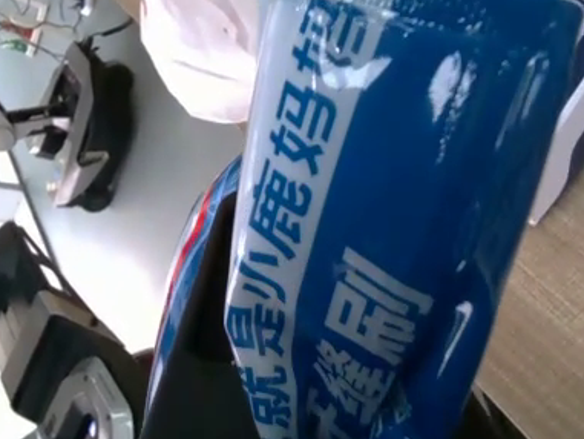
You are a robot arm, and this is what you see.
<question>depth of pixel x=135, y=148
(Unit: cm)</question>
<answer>201.2 cm.</answer>
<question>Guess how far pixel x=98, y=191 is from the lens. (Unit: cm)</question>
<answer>209.3 cm.</answer>
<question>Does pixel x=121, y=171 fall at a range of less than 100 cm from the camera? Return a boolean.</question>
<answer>False</answer>
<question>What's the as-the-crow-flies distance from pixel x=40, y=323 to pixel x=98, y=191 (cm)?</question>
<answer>164.4 cm.</answer>
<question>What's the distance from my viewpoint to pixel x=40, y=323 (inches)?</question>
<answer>22.1 in.</answer>
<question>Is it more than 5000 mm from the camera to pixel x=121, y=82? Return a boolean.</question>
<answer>False</answer>
